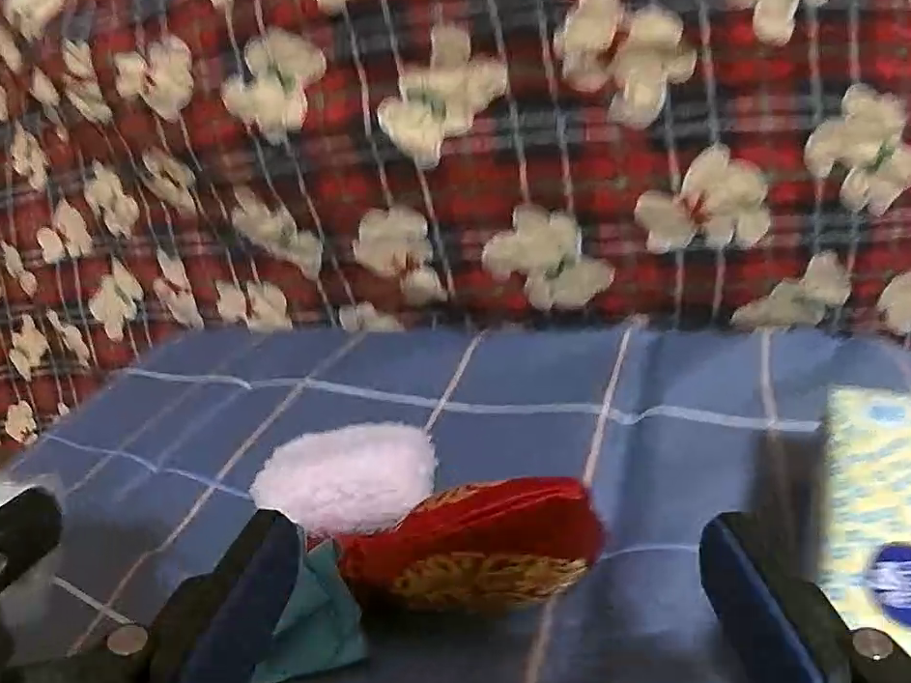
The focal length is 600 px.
Prompt: The length of the red pouch located at <498, 544> is what in m? Digits only.
Response: 0.084

Prompt: Straight-line distance, the red pouch located at <498, 544> to the teal cloth located at <321, 622> in m? Digits only.
Response: 0.067

Prompt: From where this photo was taken, how far away is the teal cloth located at <321, 622> in m? Digits only.
Response: 0.174

Prompt: Quick one: depth of the red pouch located at <498, 544> in m? Digits only.
Response: 0.164

